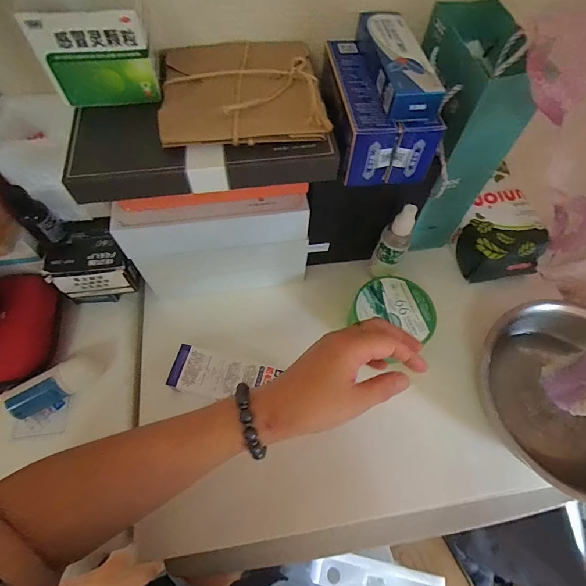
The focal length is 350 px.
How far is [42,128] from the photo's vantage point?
383mm

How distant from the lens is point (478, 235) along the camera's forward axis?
18.09 inches

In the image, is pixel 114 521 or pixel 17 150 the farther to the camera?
pixel 17 150

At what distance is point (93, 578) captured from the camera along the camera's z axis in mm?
367

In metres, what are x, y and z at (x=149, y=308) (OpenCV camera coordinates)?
(-0.187, 0.020, 0.456)

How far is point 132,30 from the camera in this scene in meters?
0.27

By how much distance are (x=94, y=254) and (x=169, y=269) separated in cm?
8.2

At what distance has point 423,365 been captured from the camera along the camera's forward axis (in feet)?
0.96

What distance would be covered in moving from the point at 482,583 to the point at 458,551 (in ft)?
0.31

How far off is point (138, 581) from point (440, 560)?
802mm

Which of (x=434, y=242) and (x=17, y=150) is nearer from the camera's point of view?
(x=17, y=150)

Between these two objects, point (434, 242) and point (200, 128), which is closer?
point (200, 128)

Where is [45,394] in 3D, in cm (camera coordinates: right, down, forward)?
(-27.6, 11.3, 39.0)

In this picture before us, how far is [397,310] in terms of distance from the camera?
420 millimetres

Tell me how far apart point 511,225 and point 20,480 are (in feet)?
1.93

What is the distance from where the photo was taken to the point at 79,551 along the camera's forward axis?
0.27 m

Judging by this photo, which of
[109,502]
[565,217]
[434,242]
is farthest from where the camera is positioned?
[434,242]

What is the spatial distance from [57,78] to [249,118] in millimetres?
159

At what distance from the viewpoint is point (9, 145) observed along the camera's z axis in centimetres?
33.2

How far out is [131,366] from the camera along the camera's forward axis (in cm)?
43.9

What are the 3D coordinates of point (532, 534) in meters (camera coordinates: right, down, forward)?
(0.488, 0.492, 0.715)

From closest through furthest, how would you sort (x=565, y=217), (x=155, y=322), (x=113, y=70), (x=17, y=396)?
1. (x=113, y=70)
2. (x=565, y=217)
3. (x=17, y=396)
4. (x=155, y=322)

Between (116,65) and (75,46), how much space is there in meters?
0.03
